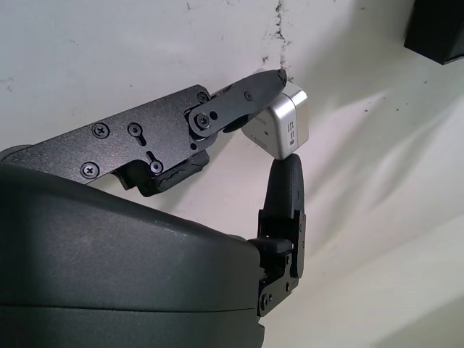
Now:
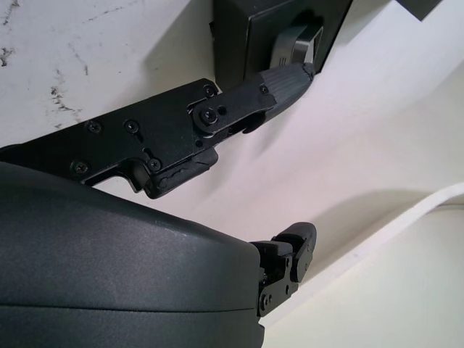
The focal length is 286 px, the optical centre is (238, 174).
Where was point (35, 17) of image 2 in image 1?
out of view
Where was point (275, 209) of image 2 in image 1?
[380, 286]
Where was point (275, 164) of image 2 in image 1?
[403, 209]
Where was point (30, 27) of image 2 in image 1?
out of view
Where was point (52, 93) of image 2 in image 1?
[277, 7]
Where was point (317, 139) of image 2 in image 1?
[454, 185]
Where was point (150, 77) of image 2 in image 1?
[354, 18]
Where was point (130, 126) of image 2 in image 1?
on the gripper
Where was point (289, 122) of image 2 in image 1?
[438, 142]
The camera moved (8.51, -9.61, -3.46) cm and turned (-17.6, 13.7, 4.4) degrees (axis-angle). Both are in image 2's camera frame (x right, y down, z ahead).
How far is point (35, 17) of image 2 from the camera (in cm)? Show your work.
Match in image 1: out of view, so can't triangulate
Estimated depth ≈ 12.7 cm
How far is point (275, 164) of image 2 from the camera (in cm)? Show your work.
Match in image 1: (403, 209)
Lens distortion: small
With the camera's turn undone = (403, 209) rotated by (17.6, -13.7, -4.4) degrees = (322, 112)
Shift in y = 112 − 164 = -52 px
Pixels from centre = 112 − 174 = -62 px
Depth = (focal length × move down − pixels from centre × move ahead) / shift = (286 × (-9.61) − (-62) × (-3.46)) / (-52) = (-2748.46 − 214.52) / (-52) = -2962.98 / (-52) = 57.0 cm
